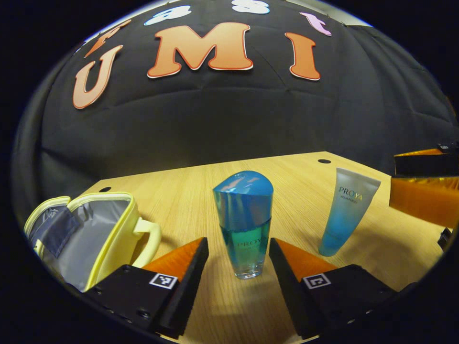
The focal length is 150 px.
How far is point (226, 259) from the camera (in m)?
0.18
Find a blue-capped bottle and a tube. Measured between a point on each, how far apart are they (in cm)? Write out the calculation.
Blue-capped bottle: at (243, 224), depth ~ 10.1 cm
Tube: at (345, 209), depth ~ 14.0 cm
Offset across the image ~ 11.9 cm
Depth offset = 14.0 - 10.1 = 3.9 cm
Distance = sqrt(offset across the image**2 + depth offset**2) = sqrt(11.9**2 + 3.9**2) = 12.5 cm
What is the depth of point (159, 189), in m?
0.41
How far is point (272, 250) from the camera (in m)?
0.13
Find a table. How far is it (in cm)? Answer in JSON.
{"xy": [202, 191], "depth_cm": 38.6}
